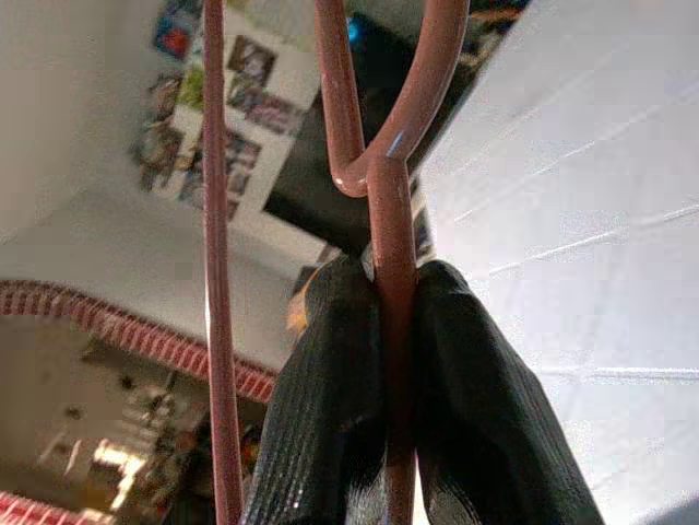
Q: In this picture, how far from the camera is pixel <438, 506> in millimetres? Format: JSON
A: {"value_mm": 66}
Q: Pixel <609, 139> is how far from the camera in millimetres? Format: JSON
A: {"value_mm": 385}
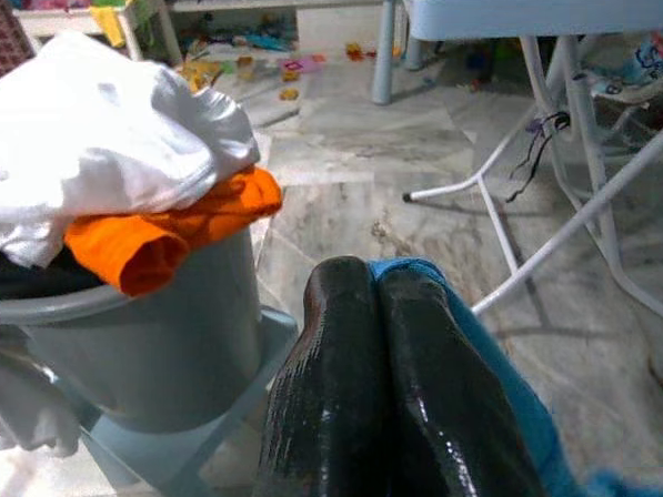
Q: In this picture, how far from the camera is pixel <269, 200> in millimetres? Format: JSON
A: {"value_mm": 436}
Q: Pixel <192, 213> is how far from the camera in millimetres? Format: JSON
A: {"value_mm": 385}
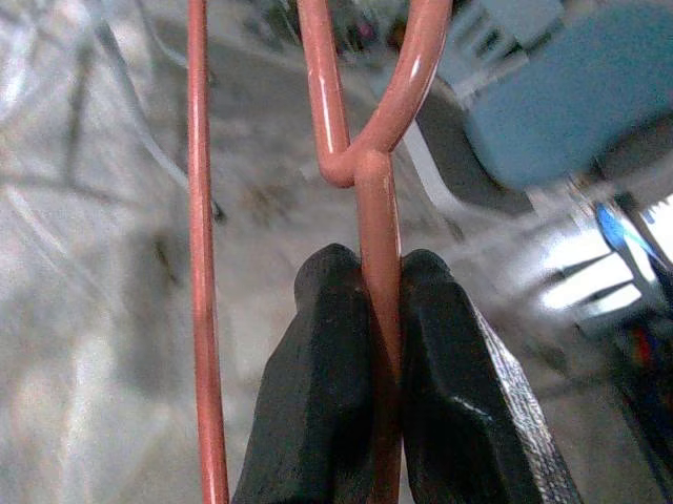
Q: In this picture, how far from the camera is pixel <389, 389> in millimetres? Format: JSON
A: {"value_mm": 73}
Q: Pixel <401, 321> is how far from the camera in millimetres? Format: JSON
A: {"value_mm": 75}
